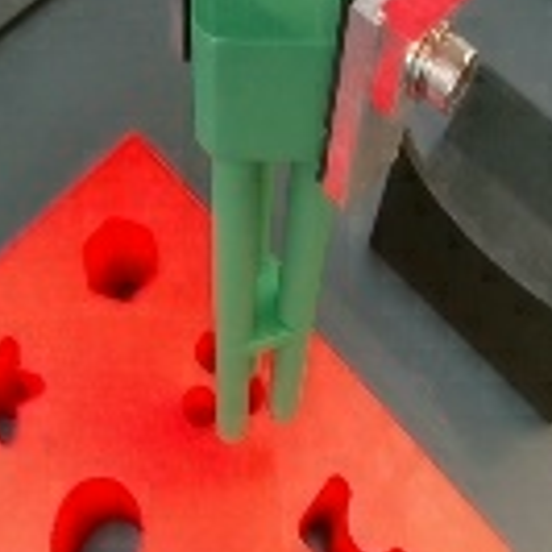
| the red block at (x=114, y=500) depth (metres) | 0.281 |
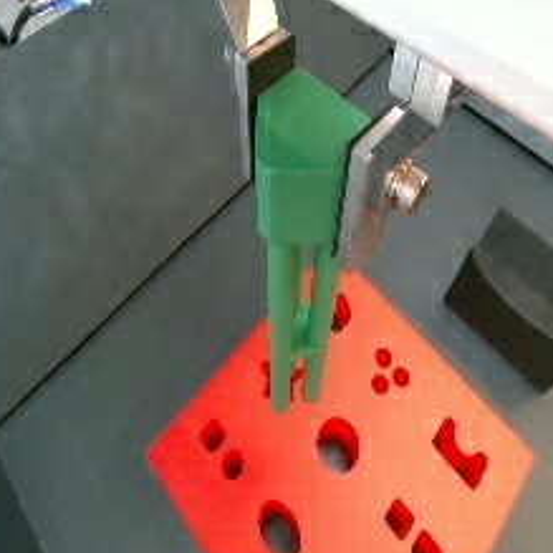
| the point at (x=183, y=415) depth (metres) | 0.337 |
